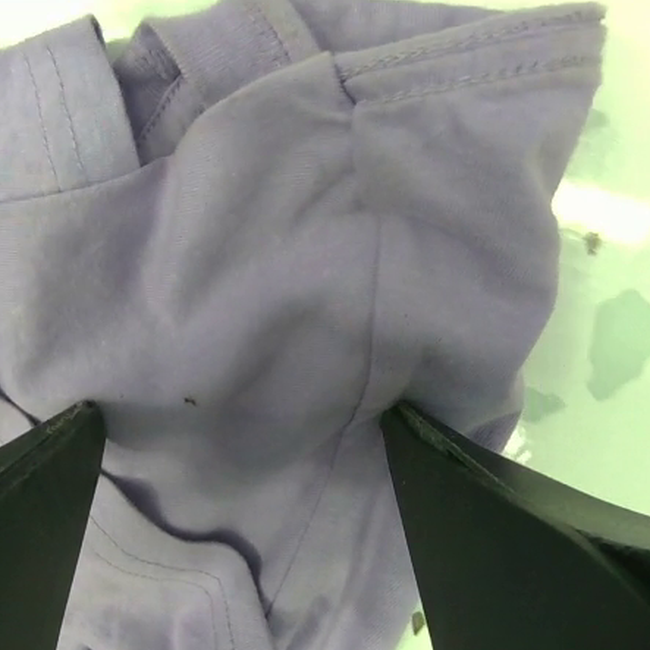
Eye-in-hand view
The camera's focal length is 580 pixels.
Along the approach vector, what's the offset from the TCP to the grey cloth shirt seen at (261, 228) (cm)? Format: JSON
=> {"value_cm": 1.8}
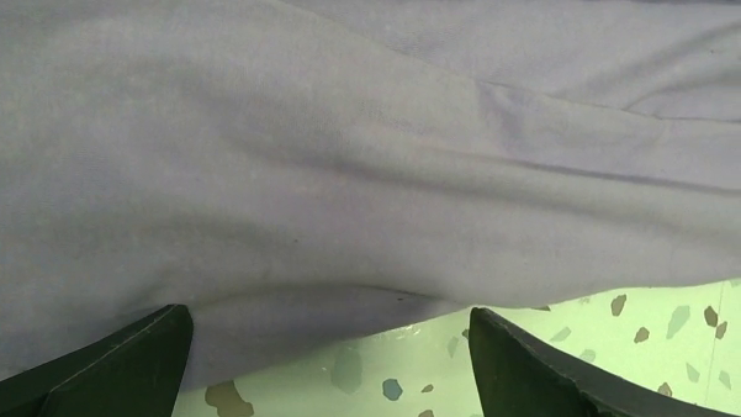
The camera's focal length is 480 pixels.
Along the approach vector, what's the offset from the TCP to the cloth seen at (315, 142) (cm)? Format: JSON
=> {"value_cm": 4.6}
